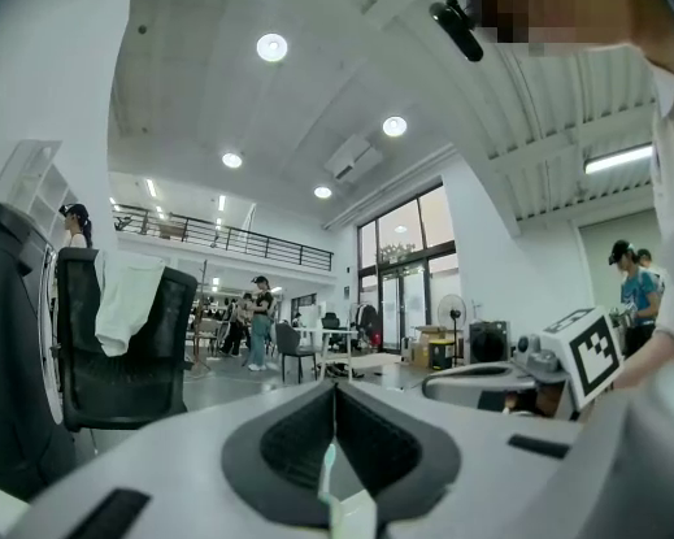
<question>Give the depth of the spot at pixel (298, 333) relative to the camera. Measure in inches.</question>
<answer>89.4</answer>
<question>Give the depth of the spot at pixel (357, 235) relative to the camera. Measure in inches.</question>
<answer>259.6</answer>
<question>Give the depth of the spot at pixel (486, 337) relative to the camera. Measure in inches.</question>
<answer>94.9</answer>
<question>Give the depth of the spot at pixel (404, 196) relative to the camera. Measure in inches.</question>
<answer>198.1</answer>
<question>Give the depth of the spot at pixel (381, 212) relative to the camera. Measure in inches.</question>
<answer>230.1</answer>
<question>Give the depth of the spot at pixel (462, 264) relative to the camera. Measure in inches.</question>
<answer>138.3</answer>
